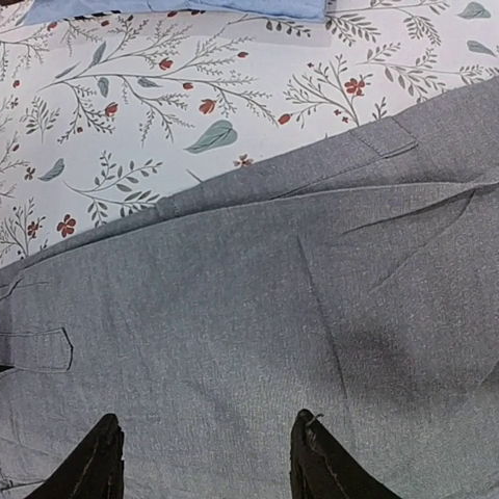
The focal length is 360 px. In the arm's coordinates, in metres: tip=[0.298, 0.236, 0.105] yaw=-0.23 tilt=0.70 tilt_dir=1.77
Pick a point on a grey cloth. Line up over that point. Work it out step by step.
Grey cloth: pixel (346, 278)
Spot straight below the gripper: (260, 376)
Error right in the picture ≈ 0.047 m
Error up in the picture ≈ 0.049 m
Picture right, in the arm's axes = (cos(yaw), sin(yaw)) = (cos(-0.23), sin(-0.23)) = (0.974, -0.228)
Picture up, in the arm's axes = (-sin(yaw), cos(yaw)) = (0.228, 0.974)
Move = error right × picture right + error up × picture up = 0.047 × (0.974, -0.228) + 0.049 × (0.228, 0.974) = (0.057, 0.037) m
Goal = tip + move = (0.298, 0.236) + (0.057, 0.037) = (0.355, 0.273) m
Length of the move = √(0.057² + 0.037²) = 0.068 m
Lined up to begin with (within 0.02 m)? 0.068 ≥ 0.02, so no
